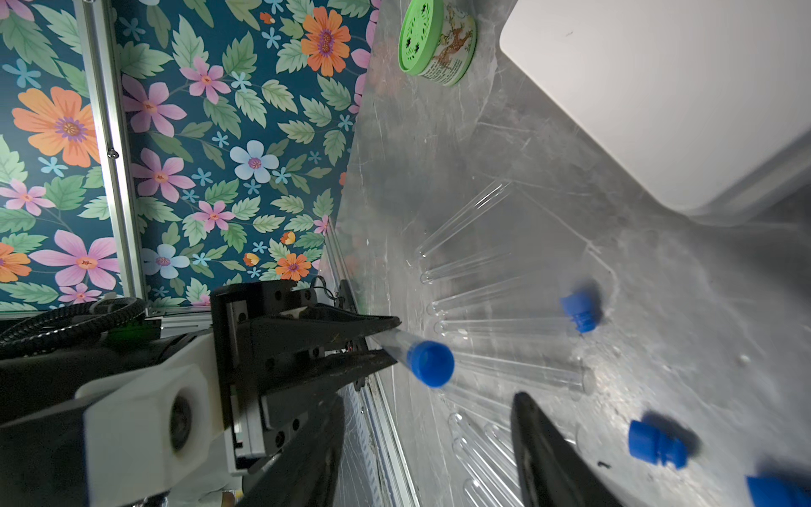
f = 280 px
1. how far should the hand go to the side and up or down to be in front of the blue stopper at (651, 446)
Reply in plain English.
The gripper is lined up with the blue stopper at (651, 446) once it moves 106 millimeters to the right and 47 millimeters down.
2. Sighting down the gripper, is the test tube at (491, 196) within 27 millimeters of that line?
No.
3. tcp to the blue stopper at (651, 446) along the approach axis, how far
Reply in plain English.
The along-axis distance from the fingertips to the blue stopper at (651, 446) works out to 17 millimeters.
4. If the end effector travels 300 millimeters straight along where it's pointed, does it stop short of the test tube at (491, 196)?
No.
